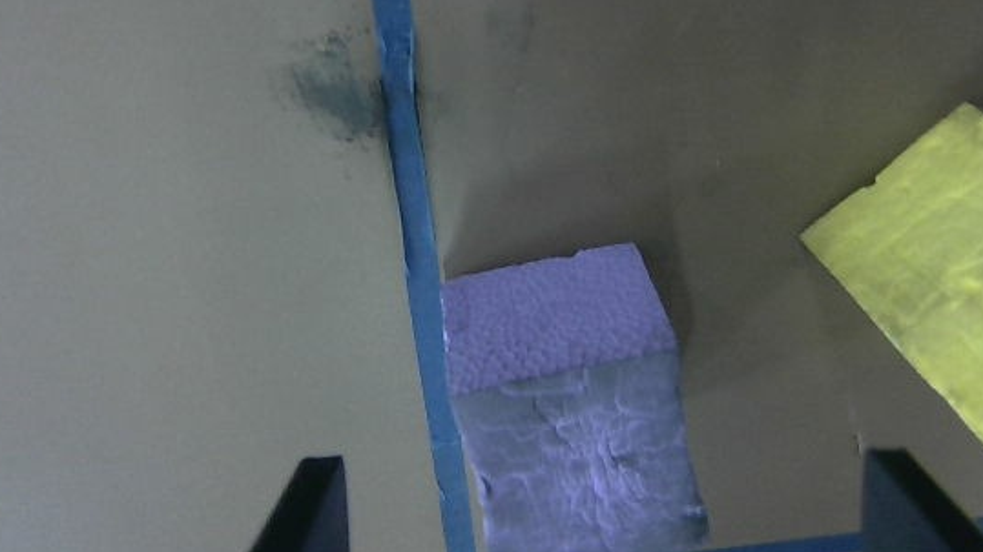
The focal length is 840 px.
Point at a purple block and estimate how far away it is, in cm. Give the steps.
Pixel: (571, 414)
Edge pixels: (463, 440), (678, 392)
Size in the image = sqrt((678 - 463)^2 + (440 - 392)^2) = 220 px
Physical size: about 5.3 cm
Depth = focal length * physical size / size in the image = 840 * 5.3 / 220 = 20.2 cm
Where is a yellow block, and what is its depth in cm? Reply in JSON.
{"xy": [971, 277], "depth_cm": 20.2}
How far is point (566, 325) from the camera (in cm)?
21.9
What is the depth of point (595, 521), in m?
0.216
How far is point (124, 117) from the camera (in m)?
0.229
